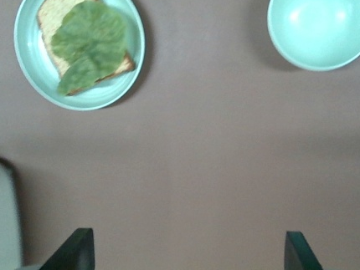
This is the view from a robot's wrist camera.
what sideways move puts the gripper in line with the green bowl located at (324, 12) (inches)? Tell me briefly. -> Probably 6.5 inches to the right.
Should the arm shift up or down, in the image from its camera, to be aimed at the green bowl located at (324, 12)? Tell me briefly. -> Up, as the camera sees it.
Forward gap along the gripper's axis between gripper tips and the green bowl located at (324, 12) (inches)? Tell me briefly. -> It's 11.6 inches.
